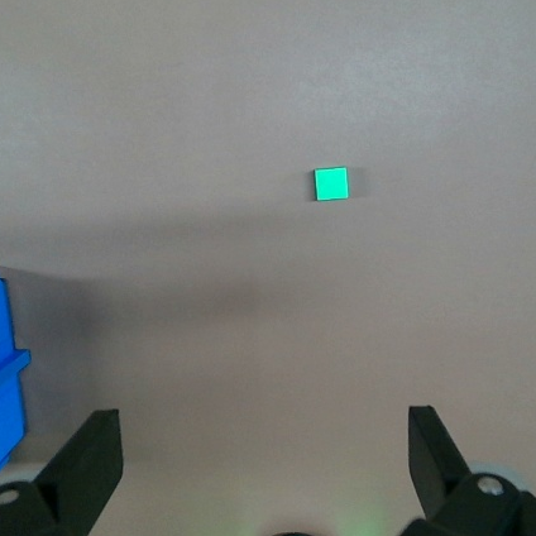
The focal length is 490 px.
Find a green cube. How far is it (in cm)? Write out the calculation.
Position in the image: (329, 180)
Edge pixels: (315, 185), (347, 182)
Apparent span = sqrt((347 - 315)**2 + (185 - 182)**2) = 32 px
Real span ~ 3.8 cm
Depth = focal length * real span / apparent span = 490 * 3.8 / 32 = 58.2 cm
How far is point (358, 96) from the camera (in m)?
0.565
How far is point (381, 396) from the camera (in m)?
0.643
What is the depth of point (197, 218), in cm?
60.2
